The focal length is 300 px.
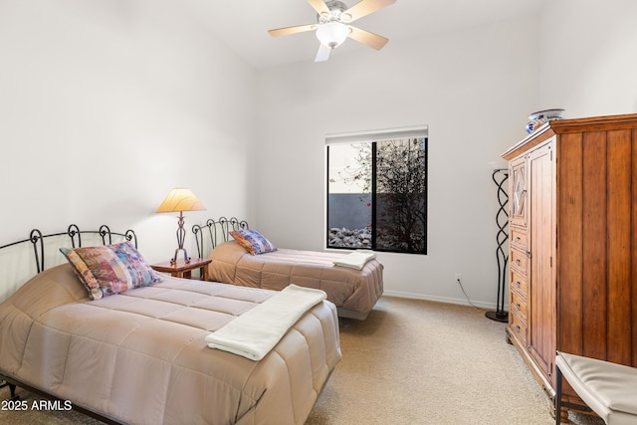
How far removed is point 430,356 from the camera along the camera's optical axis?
8.14 ft

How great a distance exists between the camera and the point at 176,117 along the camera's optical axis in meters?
3.38

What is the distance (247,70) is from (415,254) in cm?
375

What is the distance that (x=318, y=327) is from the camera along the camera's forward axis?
1.71 m

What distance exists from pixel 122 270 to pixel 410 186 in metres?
3.59

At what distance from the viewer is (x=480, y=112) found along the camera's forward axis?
3648mm

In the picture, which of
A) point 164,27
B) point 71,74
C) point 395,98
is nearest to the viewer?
point 71,74

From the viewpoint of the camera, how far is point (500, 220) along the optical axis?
141 inches

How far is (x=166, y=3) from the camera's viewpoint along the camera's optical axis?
10.6ft

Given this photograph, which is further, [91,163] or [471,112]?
[471,112]

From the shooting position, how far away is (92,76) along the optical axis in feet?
8.32

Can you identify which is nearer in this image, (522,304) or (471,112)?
(522,304)

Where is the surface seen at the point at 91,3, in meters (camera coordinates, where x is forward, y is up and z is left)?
(2.52, 1.77, 1.93)

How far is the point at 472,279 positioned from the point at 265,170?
337 cm

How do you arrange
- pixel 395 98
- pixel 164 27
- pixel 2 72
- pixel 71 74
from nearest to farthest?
1. pixel 2 72
2. pixel 71 74
3. pixel 164 27
4. pixel 395 98

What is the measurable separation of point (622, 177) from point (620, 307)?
0.71m

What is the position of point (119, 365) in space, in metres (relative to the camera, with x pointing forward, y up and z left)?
(1.41, -0.73, 0.94)

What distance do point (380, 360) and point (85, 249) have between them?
240cm

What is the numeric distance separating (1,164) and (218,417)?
2.24 meters

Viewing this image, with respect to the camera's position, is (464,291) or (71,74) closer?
(71,74)

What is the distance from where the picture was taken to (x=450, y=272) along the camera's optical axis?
12.5 feet

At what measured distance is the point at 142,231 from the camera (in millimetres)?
3020

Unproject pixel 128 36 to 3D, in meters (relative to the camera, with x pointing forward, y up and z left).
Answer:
(2.85, 1.69, 1.81)
